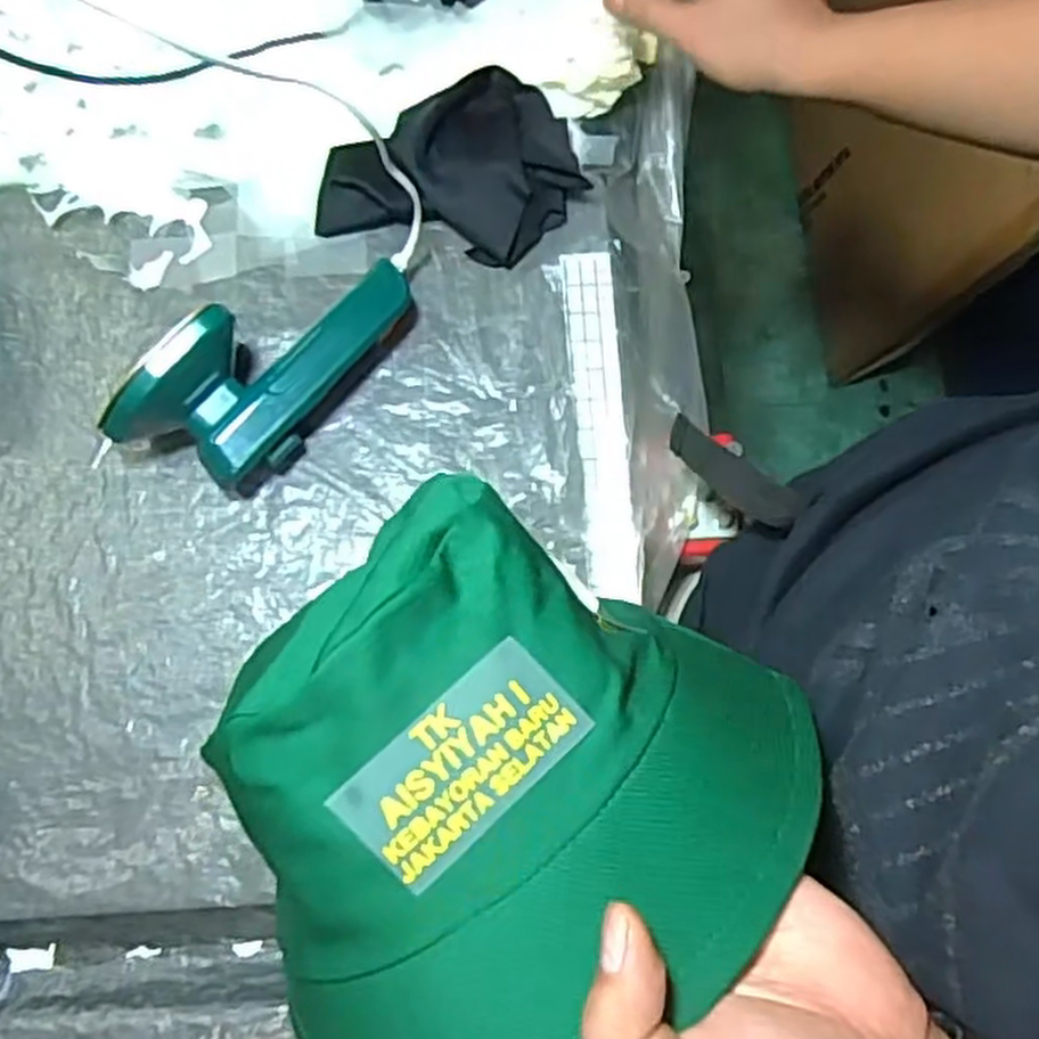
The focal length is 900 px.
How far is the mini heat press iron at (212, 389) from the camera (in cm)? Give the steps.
Opposite edges: (390, 260), (216, 484)
Physical size across the line of sight ≈ 16.8 cm
Size in the image = √((390 − 216)² + (484 − 260)²) = 284 px
Distance from the camera = focal length × physical size ÷ size in the image = 900 × 16.8 ÷ 284 = 53.2 cm
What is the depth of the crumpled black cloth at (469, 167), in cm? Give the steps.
Opposite edges: (320, 185), (591, 183)
Physical size across the line of sight ≈ 17.7 cm
Size in the image = √((591 − 320)² + (185 − 183)²) = 271 px
Distance from the camera = focal length × physical size ÷ size in the image = 900 × 17.7 ÷ 271 = 58.8 cm
